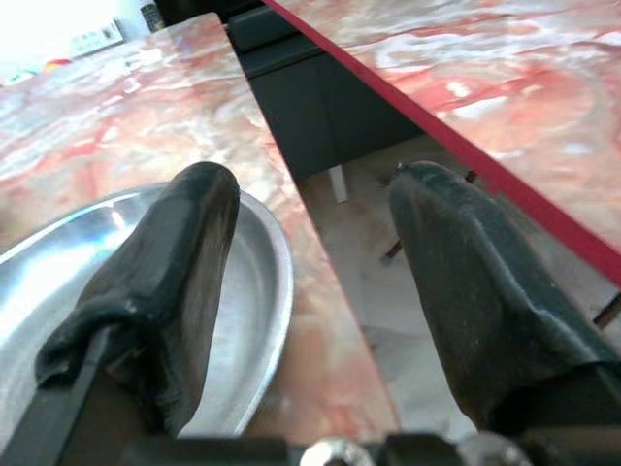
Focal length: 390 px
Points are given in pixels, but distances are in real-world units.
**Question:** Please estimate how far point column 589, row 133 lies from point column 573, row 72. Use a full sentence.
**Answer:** Point column 589, row 133 and point column 573, row 72 are 0.073 metres apart.

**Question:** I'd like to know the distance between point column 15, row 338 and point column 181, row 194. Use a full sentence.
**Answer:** Going straight from point column 15, row 338 to point column 181, row 194 covers 0.174 metres.

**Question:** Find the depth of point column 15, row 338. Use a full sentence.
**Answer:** The camera is separated from point column 15, row 338 by 0.187 metres.

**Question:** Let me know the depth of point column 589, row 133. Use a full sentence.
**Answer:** In this image, the depth of point column 589, row 133 is roughly 0.190 metres.

